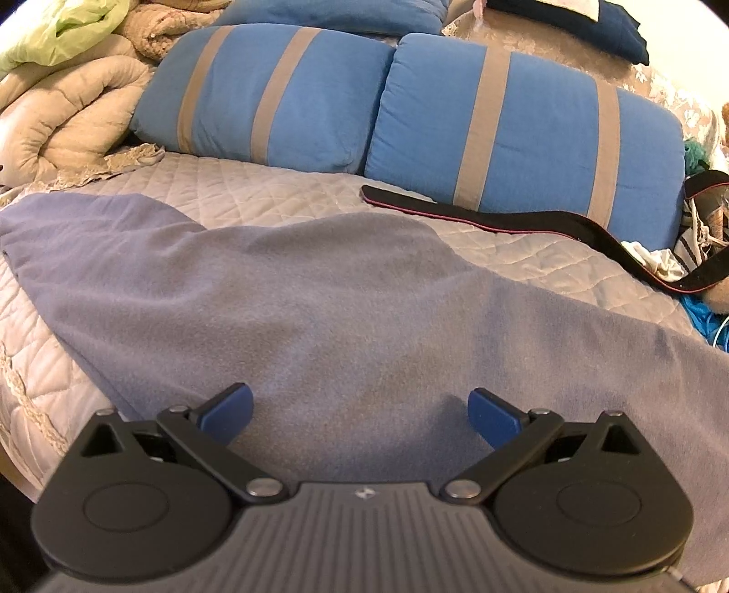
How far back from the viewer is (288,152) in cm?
56.7

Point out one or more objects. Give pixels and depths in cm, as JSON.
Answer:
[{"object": "quilted bed", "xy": [273, 192], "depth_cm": 41.0}]

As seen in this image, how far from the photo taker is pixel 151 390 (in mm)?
114

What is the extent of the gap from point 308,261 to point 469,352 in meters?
0.104

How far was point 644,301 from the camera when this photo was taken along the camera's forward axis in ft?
1.069

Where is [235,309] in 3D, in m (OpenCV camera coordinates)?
(-0.060, 0.000, 0.152)

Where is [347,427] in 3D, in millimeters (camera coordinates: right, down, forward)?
(-6, 44, 121)

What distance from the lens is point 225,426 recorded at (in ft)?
0.324

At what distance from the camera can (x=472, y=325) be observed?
7.35 inches

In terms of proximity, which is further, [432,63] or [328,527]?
[432,63]

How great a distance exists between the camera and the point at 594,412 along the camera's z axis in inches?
5.49

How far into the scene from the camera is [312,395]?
0.422 feet

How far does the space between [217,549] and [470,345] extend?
6.28 inches

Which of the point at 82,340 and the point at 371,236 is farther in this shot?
the point at 371,236

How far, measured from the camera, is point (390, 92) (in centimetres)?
50.4

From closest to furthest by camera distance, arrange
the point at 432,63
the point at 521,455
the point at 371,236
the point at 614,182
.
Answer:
1. the point at 521,455
2. the point at 371,236
3. the point at 614,182
4. the point at 432,63

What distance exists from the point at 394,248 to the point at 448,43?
0.522 metres

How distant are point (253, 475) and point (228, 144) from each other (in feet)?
2.270
